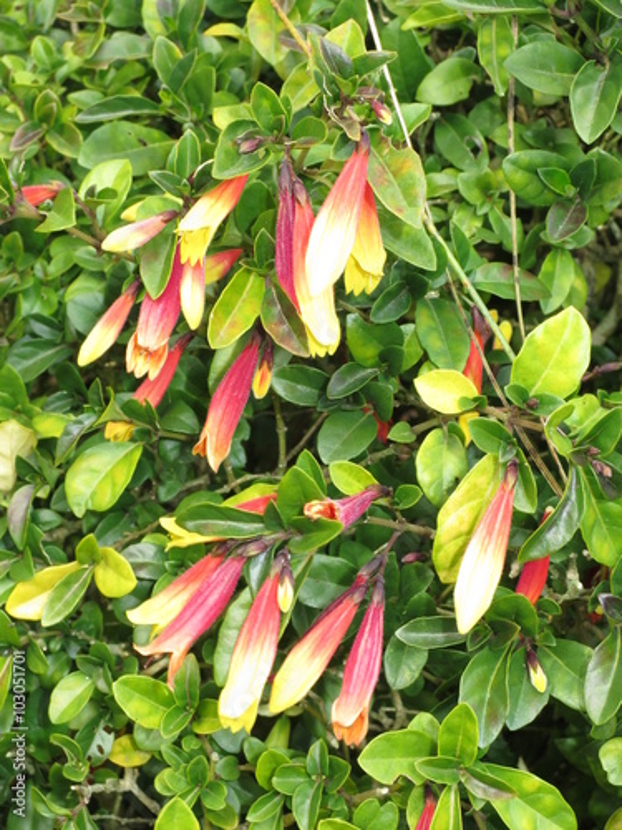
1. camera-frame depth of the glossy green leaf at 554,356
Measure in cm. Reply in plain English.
Along the camera's viewing axis, the glossy green leaf at 554,356 is 29 centimetres out.
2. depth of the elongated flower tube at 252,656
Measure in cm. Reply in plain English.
Along the camera's viewing axis, the elongated flower tube at 252,656 is 27 centimetres out.
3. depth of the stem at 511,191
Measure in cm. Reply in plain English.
Along the camera's viewing axis, the stem at 511,191 is 34 centimetres out.
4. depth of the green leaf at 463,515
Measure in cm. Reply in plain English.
Along the camera's viewing axis, the green leaf at 463,515 is 29 centimetres out.
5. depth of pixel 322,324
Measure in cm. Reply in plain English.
Along the camera's viewing axis, pixel 322,324 is 28 centimetres out.
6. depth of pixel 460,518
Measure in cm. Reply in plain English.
Along the camera's viewing axis, pixel 460,518 is 29 centimetres out.
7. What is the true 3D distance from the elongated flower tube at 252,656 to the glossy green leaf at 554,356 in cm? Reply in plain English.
The elongated flower tube at 252,656 and the glossy green leaf at 554,356 are 8 centimetres apart.
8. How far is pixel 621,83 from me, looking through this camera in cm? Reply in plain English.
The distance between the lens and pixel 621,83 is 32 centimetres.
